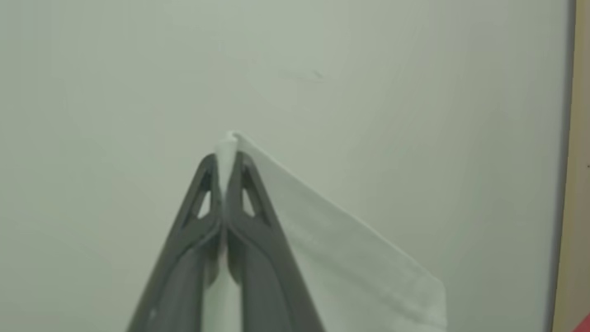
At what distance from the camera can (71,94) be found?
37.3 cm

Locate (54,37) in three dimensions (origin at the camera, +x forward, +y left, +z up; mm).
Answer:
(355, 237, 129)

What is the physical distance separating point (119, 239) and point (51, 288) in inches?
3.41

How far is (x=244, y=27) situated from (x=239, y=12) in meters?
0.02

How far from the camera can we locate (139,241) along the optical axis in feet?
1.47

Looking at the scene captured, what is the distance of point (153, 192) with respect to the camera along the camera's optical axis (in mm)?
451

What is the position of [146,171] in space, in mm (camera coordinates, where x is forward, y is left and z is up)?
(441, 172, -6)

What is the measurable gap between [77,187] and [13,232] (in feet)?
0.25

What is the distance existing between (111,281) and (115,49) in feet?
0.86

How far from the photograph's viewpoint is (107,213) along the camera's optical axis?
416mm

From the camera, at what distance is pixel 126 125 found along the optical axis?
417mm

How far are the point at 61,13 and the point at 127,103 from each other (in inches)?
4.42

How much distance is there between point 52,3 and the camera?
13.77 inches

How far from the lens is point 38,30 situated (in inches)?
13.56

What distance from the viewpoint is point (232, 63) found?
0.51m

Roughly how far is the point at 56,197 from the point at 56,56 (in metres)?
0.14

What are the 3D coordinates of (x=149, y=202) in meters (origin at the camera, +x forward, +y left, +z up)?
(0.449, 0.171, -0.043)

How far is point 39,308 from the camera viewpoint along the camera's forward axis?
0.38 meters
